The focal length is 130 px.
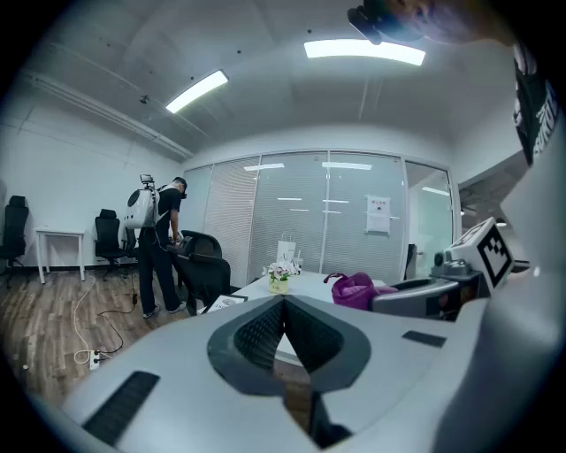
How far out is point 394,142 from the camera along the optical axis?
153.4 centimetres

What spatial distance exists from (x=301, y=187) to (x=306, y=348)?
6.587 feet

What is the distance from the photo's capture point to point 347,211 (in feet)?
5.611

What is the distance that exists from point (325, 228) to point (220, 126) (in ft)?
11.161

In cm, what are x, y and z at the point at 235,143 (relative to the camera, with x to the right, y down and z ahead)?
(-97.6, -175.7, 243.0)

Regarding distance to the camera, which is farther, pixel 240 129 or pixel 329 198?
pixel 240 129

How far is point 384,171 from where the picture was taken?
158.3 centimetres

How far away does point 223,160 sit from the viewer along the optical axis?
245.0 centimetres

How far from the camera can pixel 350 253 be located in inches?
64.81

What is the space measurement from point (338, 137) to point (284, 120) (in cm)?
108.5

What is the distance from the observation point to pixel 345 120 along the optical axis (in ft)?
5.893

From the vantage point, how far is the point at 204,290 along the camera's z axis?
88.5 cm

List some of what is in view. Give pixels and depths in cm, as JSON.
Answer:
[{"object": "person", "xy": [160, 241], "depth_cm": 102.8}]

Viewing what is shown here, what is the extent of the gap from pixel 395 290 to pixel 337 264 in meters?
1.730

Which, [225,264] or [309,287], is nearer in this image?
[225,264]

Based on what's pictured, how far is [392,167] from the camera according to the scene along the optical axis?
1.547 meters

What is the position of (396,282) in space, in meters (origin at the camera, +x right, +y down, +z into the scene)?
(1.533, 0.737, 1.401)

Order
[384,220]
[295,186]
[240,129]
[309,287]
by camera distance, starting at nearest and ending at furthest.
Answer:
[309,287]
[384,220]
[295,186]
[240,129]
